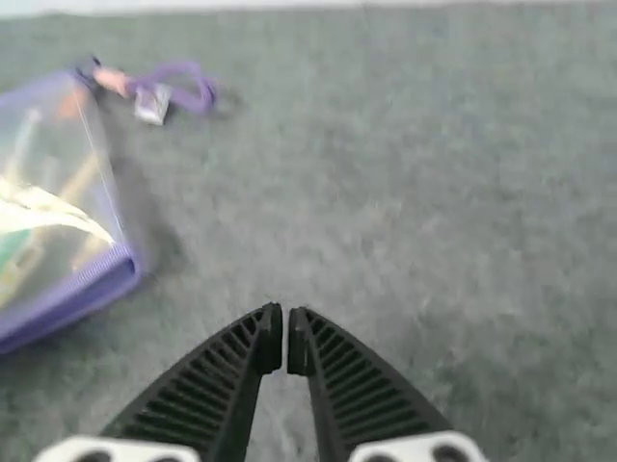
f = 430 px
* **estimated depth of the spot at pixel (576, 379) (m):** 0.203
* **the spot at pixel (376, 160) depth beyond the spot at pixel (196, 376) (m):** 0.204
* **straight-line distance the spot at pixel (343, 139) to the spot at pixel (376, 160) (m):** 0.032
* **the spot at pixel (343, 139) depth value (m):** 0.312
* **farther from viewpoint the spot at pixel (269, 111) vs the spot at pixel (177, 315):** spot at pixel (269, 111)
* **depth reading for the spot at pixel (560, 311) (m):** 0.224
